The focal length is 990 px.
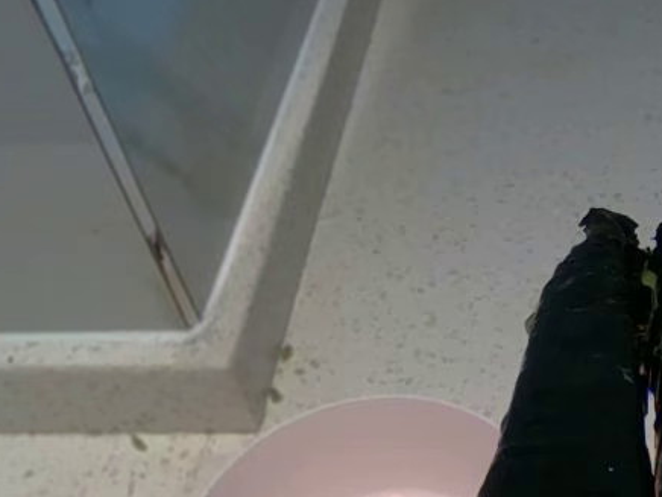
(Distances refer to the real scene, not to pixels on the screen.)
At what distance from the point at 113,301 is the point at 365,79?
0.24 m

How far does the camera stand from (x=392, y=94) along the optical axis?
55.2cm

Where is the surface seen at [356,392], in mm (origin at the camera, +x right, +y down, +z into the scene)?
(11, 58, 401)

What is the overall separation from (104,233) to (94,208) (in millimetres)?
10

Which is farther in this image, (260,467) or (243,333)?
(243,333)

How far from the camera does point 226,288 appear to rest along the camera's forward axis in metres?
0.40

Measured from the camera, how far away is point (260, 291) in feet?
1.34

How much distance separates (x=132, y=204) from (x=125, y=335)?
0.207 ft

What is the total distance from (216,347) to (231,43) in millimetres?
130

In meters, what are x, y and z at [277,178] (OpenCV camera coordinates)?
(-0.020, -0.029, 0.447)

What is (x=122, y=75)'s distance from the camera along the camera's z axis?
13.35 inches

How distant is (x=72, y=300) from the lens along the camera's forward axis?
15.13 inches

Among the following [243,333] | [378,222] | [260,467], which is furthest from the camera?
[378,222]

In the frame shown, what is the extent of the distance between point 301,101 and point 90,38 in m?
0.18

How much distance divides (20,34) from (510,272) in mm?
217

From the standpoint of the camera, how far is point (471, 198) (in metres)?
0.48

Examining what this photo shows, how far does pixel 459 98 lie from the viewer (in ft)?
1.77

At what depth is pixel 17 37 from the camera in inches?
12.32

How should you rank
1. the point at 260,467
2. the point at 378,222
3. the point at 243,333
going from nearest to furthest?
the point at 260,467 → the point at 243,333 → the point at 378,222

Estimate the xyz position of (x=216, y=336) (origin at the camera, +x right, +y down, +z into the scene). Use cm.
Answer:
(-4.0, 3.3, 38.4)

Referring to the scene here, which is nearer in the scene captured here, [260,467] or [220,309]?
[260,467]

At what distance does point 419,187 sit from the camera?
48.9 cm
